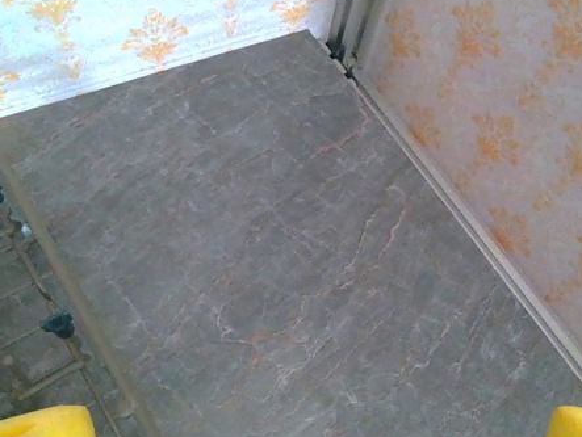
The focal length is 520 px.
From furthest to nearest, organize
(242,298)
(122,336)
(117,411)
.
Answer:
(242,298) → (122,336) → (117,411)

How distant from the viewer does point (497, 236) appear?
19.49 inches

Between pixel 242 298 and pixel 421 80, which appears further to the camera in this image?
pixel 421 80

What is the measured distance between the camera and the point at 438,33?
468 mm

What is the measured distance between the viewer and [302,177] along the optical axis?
44.5 cm

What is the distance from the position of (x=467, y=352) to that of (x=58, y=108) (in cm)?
38.9

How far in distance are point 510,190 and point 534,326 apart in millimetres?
127

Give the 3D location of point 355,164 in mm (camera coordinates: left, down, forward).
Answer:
(-58, -48, 461)

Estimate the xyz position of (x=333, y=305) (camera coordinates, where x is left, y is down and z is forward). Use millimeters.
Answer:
(-33, 66, 390)

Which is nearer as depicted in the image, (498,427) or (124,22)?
(498,427)

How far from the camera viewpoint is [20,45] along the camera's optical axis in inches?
15.54

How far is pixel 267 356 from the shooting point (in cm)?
36.3

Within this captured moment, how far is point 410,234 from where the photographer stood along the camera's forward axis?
43.1 centimetres

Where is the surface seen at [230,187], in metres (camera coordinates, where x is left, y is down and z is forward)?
(0.049, -0.026, 0.430)

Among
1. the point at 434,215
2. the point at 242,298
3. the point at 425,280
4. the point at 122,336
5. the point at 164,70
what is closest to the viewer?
the point at 122,336

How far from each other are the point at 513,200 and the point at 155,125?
32.7 cm

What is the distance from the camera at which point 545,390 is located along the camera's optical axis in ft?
1.239

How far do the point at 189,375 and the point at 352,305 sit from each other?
130 mm

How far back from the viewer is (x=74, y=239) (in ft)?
1.273

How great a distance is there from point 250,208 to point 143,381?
0.155 m

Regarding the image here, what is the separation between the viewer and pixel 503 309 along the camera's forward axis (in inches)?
16.07

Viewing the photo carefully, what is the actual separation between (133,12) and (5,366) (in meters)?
0.281

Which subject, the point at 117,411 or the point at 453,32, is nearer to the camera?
the point at 117,411
